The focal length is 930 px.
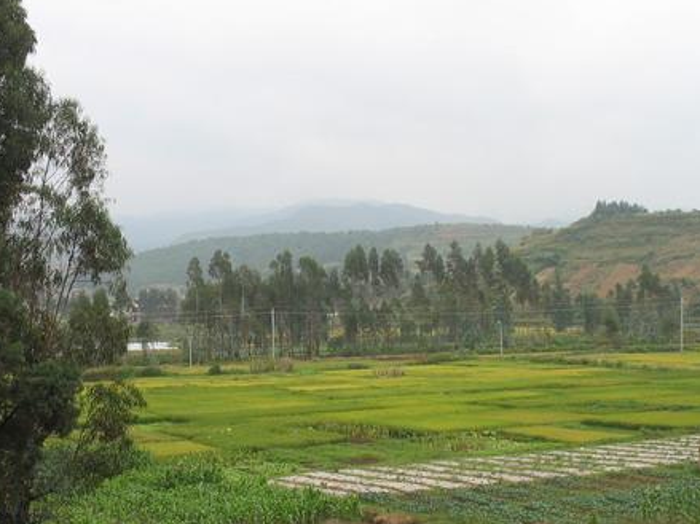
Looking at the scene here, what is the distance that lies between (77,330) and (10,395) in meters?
1.62

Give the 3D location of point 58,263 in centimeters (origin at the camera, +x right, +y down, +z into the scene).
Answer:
(-425, 4, 1370)

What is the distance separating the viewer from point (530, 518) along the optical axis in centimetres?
2133

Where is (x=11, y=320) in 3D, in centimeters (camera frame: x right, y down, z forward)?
(-413, 73, 1145)

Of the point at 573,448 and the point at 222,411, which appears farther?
the point at 222,411

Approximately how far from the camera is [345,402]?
1838 inches

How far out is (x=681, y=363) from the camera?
210 ft

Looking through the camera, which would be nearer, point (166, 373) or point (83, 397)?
point (83, 397)

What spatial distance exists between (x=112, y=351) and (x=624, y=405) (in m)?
34.4

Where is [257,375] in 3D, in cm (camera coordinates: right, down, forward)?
(-675, 831, 6756)

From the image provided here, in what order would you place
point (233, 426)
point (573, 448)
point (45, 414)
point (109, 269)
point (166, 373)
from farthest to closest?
point (166, 373) > point (233, 426) > point (573, 448) > point (109, 269) > point (45, 414)

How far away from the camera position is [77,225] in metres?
13.6

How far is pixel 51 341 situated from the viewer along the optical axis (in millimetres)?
12596

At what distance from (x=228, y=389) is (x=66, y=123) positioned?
43260 millimetres

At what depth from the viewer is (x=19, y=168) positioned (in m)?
12.8

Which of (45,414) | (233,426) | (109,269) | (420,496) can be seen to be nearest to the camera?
(45,414)

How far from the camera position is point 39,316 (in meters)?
12.8

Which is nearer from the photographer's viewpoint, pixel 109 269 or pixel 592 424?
pixel 109 269

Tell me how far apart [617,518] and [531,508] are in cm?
228

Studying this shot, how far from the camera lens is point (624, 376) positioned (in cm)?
5697

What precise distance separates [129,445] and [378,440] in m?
22.9

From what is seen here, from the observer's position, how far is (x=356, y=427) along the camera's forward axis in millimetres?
38144

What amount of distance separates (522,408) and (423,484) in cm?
1789
